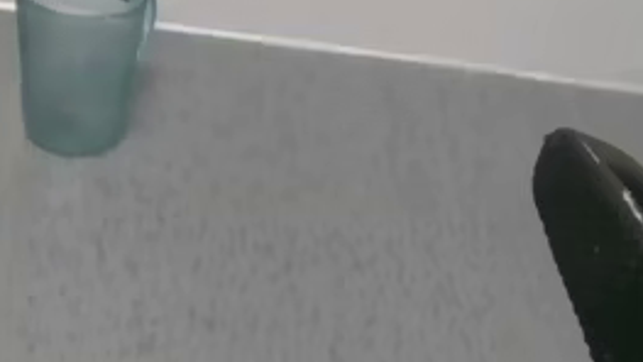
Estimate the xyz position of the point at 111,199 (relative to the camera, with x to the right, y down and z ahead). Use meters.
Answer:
(-0.134, 0.012, 0.492)

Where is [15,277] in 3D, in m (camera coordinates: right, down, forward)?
(-0.169, 0.054, 0.418)

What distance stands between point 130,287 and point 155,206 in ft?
0.246

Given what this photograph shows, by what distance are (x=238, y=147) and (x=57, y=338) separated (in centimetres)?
22.1

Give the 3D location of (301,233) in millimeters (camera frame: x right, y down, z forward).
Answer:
(-14, 33, 511)

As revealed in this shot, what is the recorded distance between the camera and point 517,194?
60.3cm

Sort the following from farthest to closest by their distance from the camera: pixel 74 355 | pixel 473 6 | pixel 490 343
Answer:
pixel 473 6
pixel 490 343
pixel 74 355

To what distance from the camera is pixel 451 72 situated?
0.746 meters

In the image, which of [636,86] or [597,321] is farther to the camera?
[636,86]

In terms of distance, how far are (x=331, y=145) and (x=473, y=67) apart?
0.216 metres

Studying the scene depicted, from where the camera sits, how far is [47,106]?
49.3 cm

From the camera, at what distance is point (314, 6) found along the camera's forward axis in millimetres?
697

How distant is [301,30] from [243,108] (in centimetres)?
12.7

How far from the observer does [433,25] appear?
28.57 inches

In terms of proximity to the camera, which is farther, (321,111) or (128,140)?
(321,111)

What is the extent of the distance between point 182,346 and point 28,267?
3.95 inches

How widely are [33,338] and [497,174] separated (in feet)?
1.205

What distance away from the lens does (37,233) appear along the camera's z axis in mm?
451

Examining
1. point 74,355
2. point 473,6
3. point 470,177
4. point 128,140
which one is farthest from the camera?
point 473,6

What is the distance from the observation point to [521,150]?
65.8 centimetres

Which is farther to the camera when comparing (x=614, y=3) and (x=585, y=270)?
(x=614, y=3)

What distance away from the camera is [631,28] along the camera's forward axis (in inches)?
29.77

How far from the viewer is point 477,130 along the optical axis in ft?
2.191
